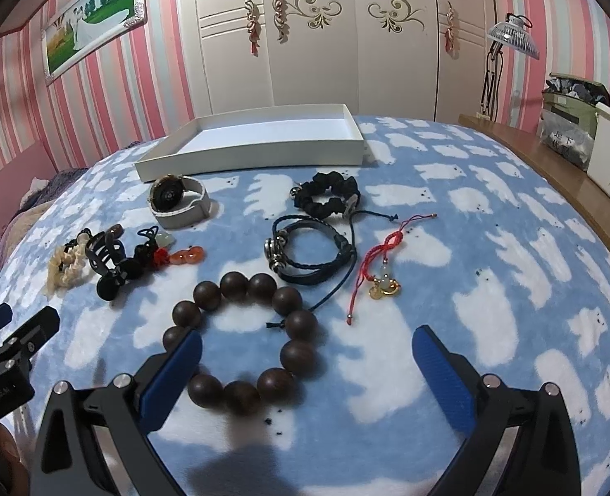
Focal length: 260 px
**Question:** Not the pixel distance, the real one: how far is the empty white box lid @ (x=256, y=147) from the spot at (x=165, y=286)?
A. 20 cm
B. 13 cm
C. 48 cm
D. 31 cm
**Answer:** A.

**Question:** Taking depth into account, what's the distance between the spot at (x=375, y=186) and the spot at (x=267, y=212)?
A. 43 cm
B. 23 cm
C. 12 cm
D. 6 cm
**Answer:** C.

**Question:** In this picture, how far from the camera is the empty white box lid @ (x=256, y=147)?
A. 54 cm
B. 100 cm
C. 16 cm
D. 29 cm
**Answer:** D.

